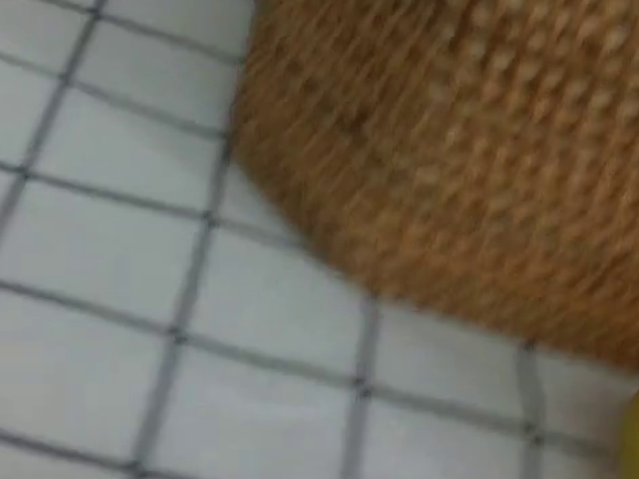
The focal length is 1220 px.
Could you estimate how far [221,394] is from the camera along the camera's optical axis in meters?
0.288

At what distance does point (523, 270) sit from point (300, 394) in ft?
0.235

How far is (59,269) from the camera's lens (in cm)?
30.2

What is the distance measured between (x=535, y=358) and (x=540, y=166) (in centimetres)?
5.4

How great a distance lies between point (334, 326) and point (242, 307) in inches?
0.93

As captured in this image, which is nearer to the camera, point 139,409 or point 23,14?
point 139,409

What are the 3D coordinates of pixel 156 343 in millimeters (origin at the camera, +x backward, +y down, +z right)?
(-293, 24, -38)

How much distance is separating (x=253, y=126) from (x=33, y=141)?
58 millimetres

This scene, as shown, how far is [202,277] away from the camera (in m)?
0.312

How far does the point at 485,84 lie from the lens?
292 mm

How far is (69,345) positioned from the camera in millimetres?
287

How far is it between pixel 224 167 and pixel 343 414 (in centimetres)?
8.5

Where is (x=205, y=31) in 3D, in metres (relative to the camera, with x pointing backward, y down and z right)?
(-0.382, -0.064, -0.035)

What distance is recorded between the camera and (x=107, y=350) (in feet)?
0.947

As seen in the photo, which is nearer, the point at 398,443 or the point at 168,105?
the point at 398,443

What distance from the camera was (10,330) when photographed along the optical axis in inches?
11.22

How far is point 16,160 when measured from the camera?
32.5cm

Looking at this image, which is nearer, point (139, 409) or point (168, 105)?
point (139, 409)

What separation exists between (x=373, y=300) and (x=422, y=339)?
17mm

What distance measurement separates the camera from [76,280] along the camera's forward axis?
0.987 ft

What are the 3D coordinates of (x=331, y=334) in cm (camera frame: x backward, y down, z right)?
(-31.0, 2.4, 0.3)
